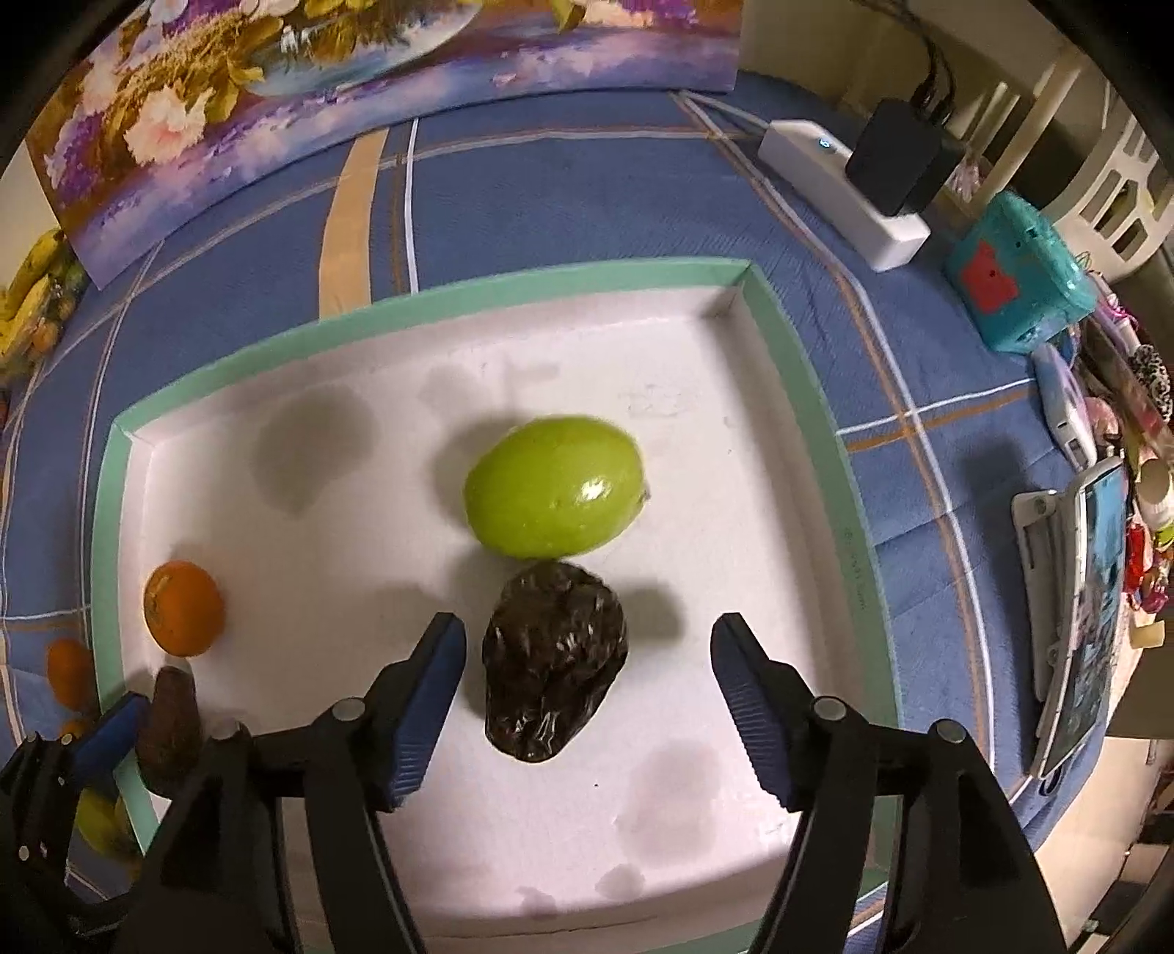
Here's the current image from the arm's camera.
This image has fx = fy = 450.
1. Assess: is the smooth green fruit near column 560, row 485 narrow enough for a finger spread of 90 mm?
yes
2. For a robot that picked up the smooth green fruit near column 560, row 485, which way would it carry it to reach the tray near column 307, row 465, left or right in the frame?
left
